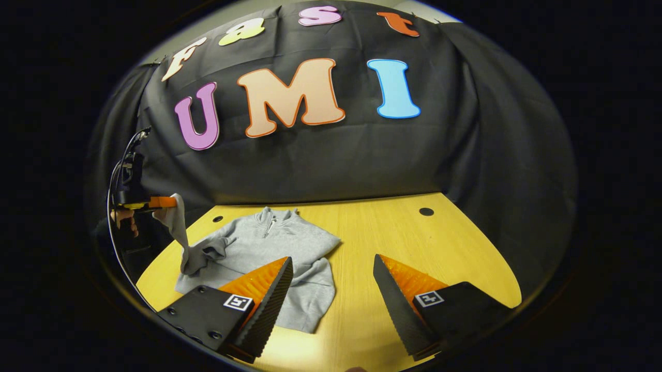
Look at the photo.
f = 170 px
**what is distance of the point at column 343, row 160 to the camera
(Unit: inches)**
23.6

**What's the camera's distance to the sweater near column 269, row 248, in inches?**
15.5

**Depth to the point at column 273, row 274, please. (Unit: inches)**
4.3

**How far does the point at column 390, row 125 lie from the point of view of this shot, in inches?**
21.2

